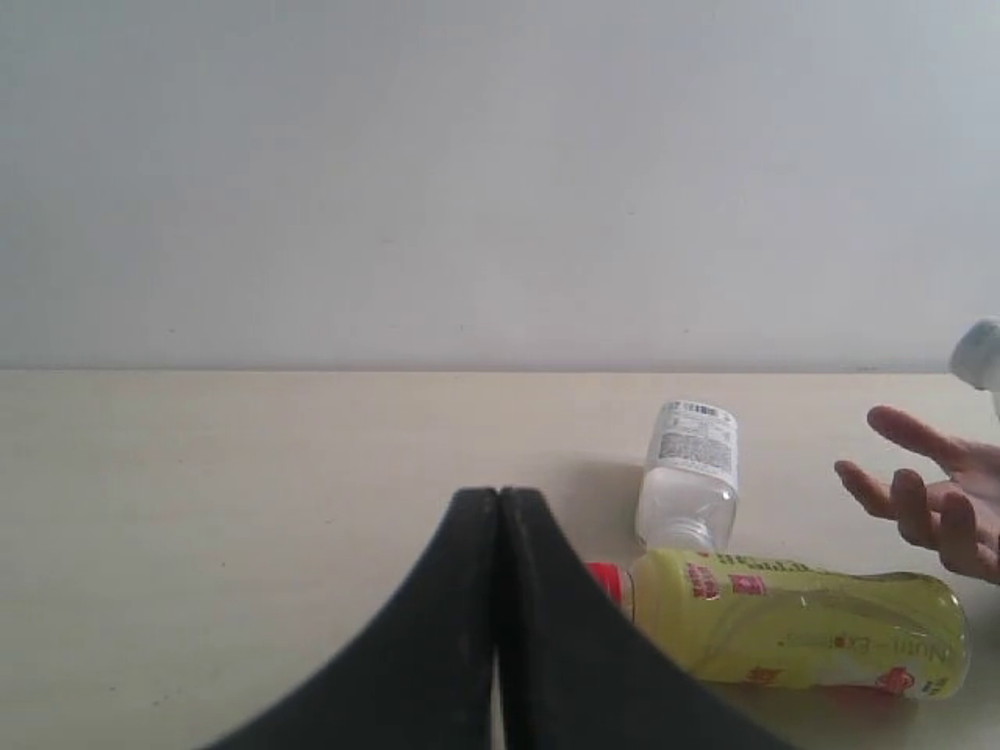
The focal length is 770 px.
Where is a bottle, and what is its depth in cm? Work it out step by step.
Position in the image: (775, 624)
Endpoints: (772, 685), (784, 561)
Apparent size = sqrt((784 - 772)^2 + (685 - 561)^2) = 125 px
Actual size: about 6.1 cm
Depth = focal length * actual size / apparent size = 770 * 6.1 / 125 = 37.6 cm
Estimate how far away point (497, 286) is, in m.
0.730
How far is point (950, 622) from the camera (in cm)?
39.3
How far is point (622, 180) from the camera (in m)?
0.716
